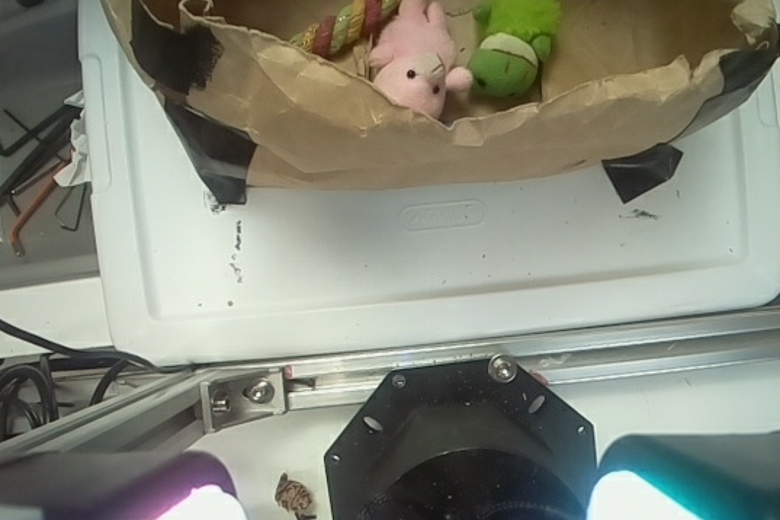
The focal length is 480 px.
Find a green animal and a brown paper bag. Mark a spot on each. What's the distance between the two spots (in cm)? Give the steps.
Green animal: at (517, 19), depth ≈ 25.0 cm
Brown paper bag: at (663, 37), depth ≈ 26.8 cm
Offset in the image plane ≈ 9.2 cm
Depth offset = 26.8 − 25.0 = 1.8 cm
Distance = √(offset in the image plane² + depth offset²) = √(9.2² + 1.8²) = 9.4 cm
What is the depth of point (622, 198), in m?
0.274
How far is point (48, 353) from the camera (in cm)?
30.7
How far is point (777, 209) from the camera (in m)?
0.279
